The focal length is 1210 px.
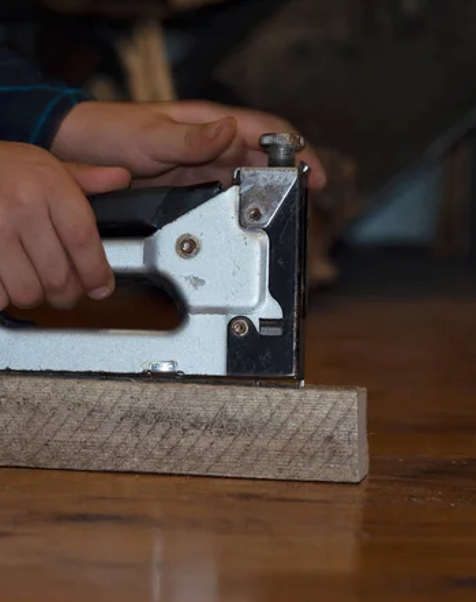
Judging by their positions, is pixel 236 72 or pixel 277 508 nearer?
pixel 277 508

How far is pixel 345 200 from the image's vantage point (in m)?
3.10

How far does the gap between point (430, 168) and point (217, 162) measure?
130 inches

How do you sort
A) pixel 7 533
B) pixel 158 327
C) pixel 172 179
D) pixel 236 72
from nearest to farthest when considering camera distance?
pixel 7 533
pixel 172 179
pixel 158 327
pixel 236 72

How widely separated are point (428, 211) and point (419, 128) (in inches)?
66.0

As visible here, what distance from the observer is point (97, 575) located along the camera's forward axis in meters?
0.91

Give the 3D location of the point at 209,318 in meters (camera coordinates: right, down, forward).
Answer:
(-0.03, 0.02, 1.21)

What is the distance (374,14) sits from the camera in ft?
9.97

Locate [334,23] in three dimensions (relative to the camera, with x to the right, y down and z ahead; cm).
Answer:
(24, -70, 302)

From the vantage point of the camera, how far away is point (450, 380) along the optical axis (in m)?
1.94

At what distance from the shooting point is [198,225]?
120 cm

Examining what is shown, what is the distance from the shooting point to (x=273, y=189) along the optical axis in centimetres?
119

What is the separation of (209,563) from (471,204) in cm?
382

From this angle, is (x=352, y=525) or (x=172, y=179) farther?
(x=172, y=179)

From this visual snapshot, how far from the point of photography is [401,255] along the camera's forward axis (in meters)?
4.56

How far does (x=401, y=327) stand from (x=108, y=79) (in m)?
1.33

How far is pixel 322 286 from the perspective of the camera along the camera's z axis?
333cm

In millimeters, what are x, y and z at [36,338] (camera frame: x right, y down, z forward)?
(-210, 39, 1261)

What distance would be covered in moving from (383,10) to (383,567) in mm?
2301

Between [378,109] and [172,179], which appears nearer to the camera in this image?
[172,179]

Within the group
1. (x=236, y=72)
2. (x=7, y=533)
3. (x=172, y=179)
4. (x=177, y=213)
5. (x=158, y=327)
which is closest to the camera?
(x=7, y=533)

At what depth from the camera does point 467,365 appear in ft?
6.92

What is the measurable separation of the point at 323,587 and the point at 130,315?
74.1 inches
